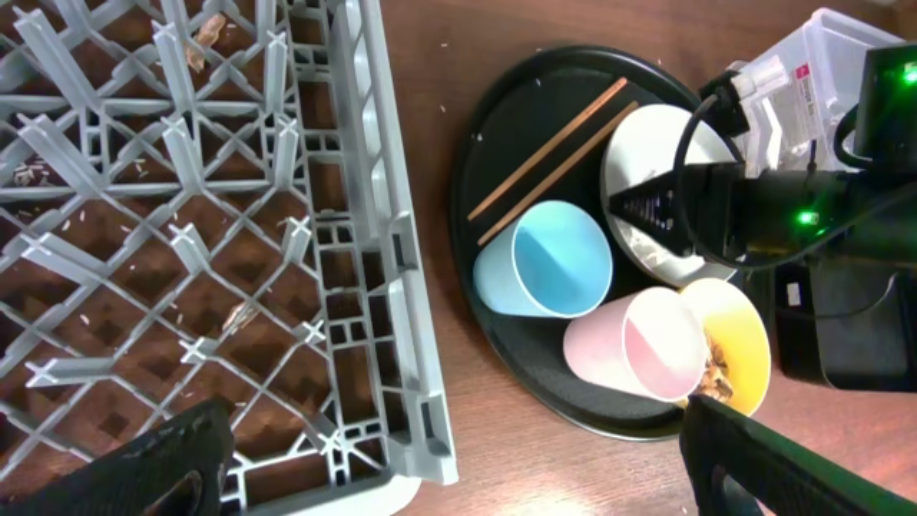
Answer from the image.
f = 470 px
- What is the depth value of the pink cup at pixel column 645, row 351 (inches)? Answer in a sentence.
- From the viewpoint of this photo, the pink cup at pixel column 645, row 351 is 14.5 inches away.
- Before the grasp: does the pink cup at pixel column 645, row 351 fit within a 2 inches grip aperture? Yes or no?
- No.
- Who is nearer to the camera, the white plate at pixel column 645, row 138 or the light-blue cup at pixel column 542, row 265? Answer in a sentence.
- Of the white plate at pixel column 645, row 138 and the light-blue cup at pixel column 542, row 265, the camera is closer to the light-blue cup.
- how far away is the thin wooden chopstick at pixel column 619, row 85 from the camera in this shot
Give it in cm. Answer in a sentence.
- From the lens, the thin wooden chopstick at pixel column 619, row 85 is about 47.0 centimetres away.
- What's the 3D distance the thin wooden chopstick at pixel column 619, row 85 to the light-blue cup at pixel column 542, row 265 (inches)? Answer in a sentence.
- The straight-line distance between the thin wooden chopstick at pixel column 619, row 85 and the light-blue cup at pixel column 542, row 265 is 9.3 inches.
